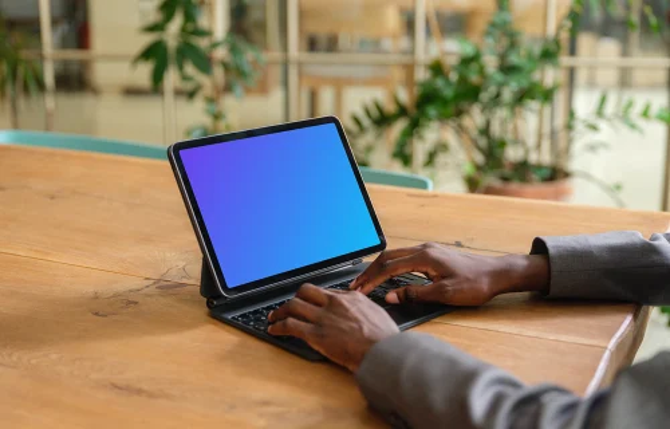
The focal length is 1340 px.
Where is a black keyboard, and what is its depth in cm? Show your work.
Position in the image: (263, 313)
Edge pixels: (235, 321), (410, 282)
Apparent size = √((410 - 235)² + (321 - 282)²) = 179 px
Physical size ≈ 21.8 cm
Distance = focal length × physical size / apparent size = 1340 × 21.8 / 179 = 163.2 cm
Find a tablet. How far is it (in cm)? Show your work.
Position in the image: (275, 203)
Edge pixels: (181, 189), (377, 219)
Apparent size = √((377 - 181)² + (219 - 189)²) = 198 px
Physical size ≈ 25.4 cm
Distance = focal length × physical size / apparent size = 1340 × 25.4 / 198 = 171.9 cm
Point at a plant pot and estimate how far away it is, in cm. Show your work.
Position in the image: (532, 189)
Edge pixels: (483, 189), (572, 189)
Apparent size = 572 - 483 = 89 px
Physical size ≈ 25.4 cm
Distance = focal length × physical size / apparent size = 1340 × 25.4 / 89 = 382.4 cm
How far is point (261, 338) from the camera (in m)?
1.571
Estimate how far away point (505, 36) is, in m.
3.813
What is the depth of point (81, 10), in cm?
467.8
